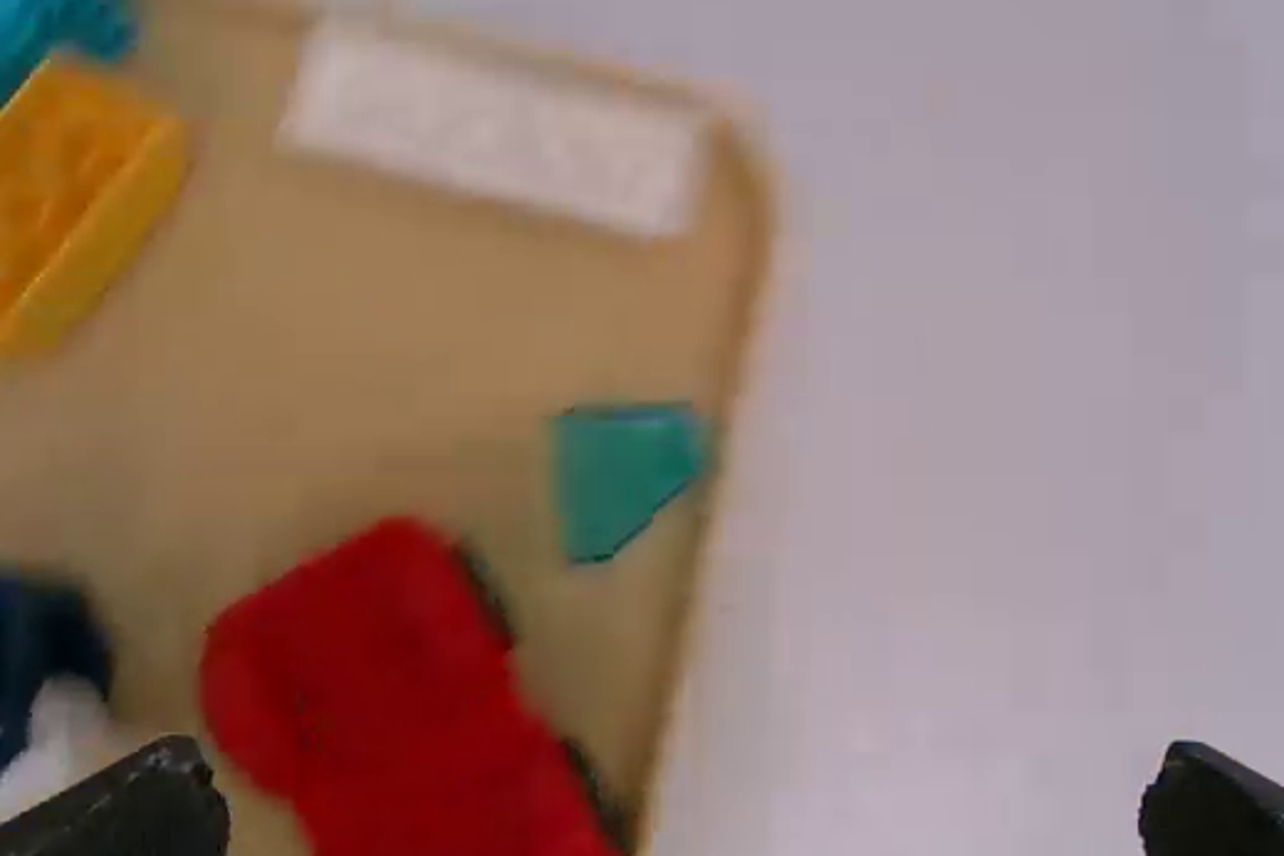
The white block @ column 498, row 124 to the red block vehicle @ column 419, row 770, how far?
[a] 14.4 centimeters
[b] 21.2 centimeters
a
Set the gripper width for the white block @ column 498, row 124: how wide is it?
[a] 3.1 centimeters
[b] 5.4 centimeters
a
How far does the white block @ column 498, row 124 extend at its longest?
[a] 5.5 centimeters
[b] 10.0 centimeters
b
